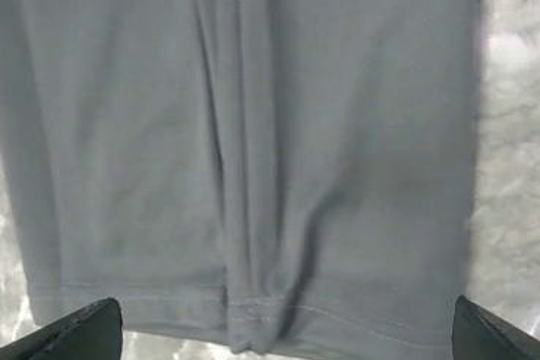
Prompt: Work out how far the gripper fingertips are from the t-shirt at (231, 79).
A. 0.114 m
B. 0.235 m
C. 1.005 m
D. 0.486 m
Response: A

